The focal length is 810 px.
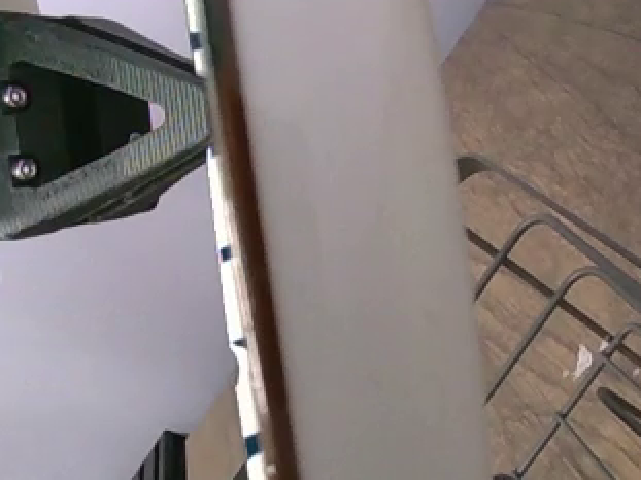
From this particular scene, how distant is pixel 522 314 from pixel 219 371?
0.456 meters

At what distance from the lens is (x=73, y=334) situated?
75.9cm

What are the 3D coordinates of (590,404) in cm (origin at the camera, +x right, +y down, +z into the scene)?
(11.3, 6.9, 32.8)

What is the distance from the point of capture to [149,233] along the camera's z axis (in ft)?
2.400

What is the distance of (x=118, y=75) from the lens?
0.747 ft

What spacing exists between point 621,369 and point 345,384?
0.293 metres

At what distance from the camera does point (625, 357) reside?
1.062 ft

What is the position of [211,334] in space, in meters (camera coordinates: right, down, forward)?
(-0.102, 0.090, 0.781)

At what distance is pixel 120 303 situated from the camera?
2.473 feet

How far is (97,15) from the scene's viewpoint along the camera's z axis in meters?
0.652

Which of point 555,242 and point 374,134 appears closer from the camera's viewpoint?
point 374,134

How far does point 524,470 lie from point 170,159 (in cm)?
21.3

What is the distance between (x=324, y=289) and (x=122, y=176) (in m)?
0.189

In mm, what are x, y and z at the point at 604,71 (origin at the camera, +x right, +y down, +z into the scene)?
(159, -95, 434)

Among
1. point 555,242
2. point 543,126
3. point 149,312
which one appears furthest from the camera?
point 149,312

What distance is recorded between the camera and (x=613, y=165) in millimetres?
389

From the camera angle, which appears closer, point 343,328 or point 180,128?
point 343,328

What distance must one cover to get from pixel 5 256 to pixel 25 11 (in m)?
0.485

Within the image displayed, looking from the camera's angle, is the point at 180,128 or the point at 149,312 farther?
the point at 149,312

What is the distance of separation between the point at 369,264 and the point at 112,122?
224mm

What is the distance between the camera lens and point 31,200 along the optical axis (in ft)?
0.797

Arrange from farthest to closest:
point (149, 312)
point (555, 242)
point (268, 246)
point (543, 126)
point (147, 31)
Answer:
1. point (149, 312)
2. point (147, 31)
3. point (543, 126)
4. point (555, 242)
5. point (268, 246)

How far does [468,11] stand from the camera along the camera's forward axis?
69.4 cm
